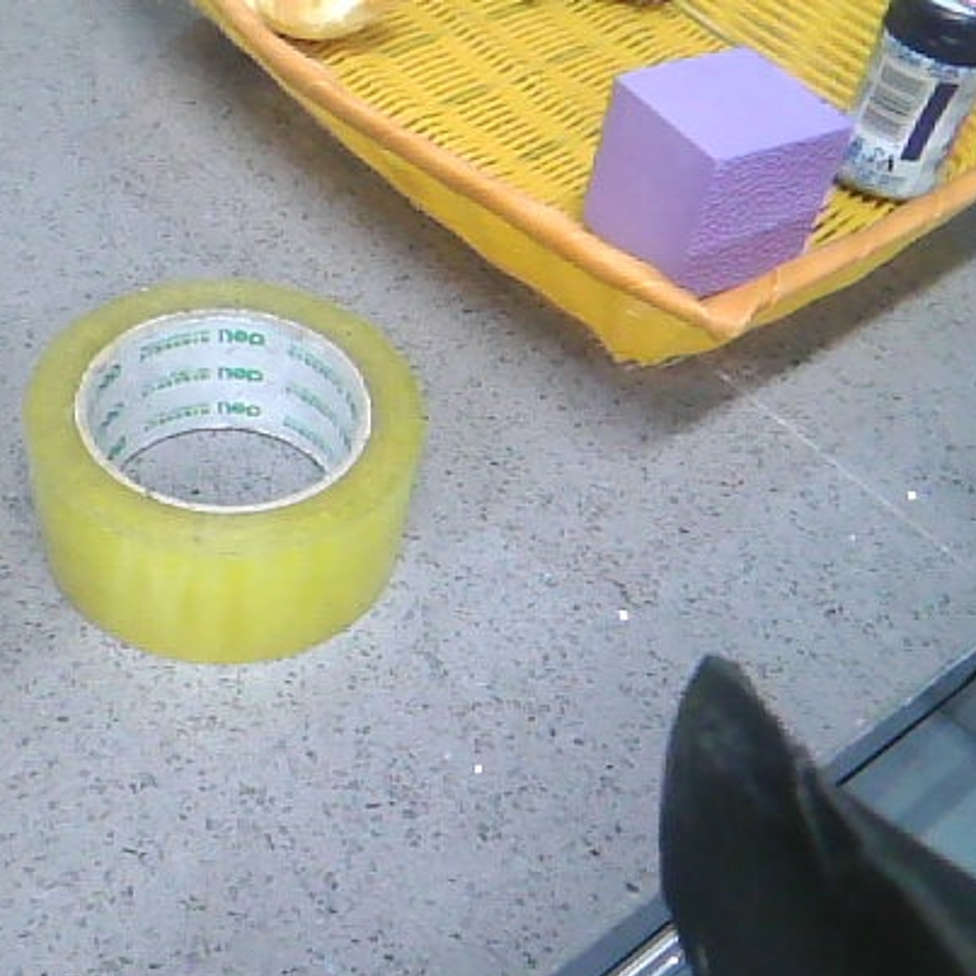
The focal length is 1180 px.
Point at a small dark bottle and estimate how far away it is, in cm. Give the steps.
Position in the image: (931, 93)
Edge pixels: (868, 71), (973, 107)
Apparent size = √((973 - 868)² + (107 - 71)²) = 111 px
True size ≈ 4.1 cm
Distance = focal length × true size / apparent size = 1180 × 4.1 / 111 = 43.6 cm
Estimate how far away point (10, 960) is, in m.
0.273
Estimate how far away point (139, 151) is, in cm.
48.9
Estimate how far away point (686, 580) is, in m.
0.362
